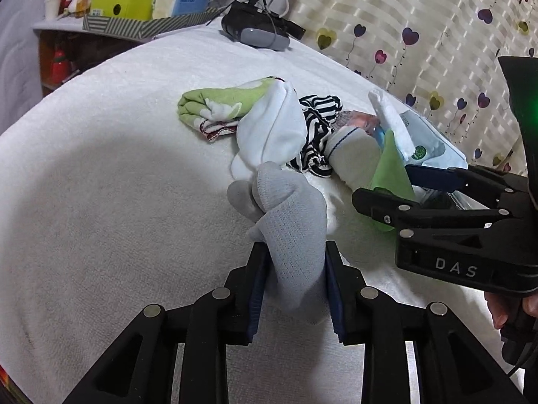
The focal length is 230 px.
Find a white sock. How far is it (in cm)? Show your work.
Pixel: (271, 132)
Edge pixels: (233, 176), (299, 103)
Apparent size = √((299 - 233)² + (176 - 103)²) = 98 px
Real size ≈ 7.1 cm
Distance = focal length · real size / apparent size = 230 · 7.1 / 98 = 16.7 cm
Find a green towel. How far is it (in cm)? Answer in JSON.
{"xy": [391, 177], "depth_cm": 16.8}
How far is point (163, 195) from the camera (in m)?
0.13
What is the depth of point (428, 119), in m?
0.77
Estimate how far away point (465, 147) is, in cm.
82.1
